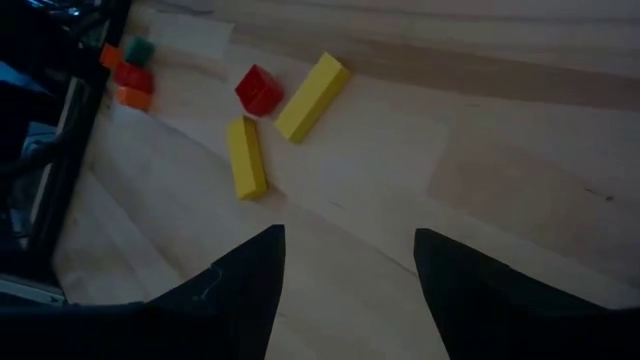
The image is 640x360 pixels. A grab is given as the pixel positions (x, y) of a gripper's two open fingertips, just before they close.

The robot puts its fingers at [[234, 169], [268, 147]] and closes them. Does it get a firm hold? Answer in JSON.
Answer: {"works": true}

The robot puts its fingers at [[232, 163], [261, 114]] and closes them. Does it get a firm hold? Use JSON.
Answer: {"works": false, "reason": "blocked"}

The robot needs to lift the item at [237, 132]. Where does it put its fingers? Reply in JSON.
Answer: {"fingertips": [[227, 174], [276, 142]]}

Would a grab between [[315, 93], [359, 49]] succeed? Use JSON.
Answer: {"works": false, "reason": "finger_hits_object"}

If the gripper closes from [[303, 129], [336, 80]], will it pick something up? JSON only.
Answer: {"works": false, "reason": "too_narrow"}

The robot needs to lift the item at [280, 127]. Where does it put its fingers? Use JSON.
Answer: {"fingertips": [[300, 70], [338, 127]]}

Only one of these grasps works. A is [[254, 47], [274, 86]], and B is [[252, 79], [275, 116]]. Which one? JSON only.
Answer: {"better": "B", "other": "finger_hits_object"}

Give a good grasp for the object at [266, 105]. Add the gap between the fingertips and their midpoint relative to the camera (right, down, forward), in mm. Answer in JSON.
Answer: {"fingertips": [[248, 115], [284, 72]], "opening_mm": 55, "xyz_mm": [-53, -79, 297]}

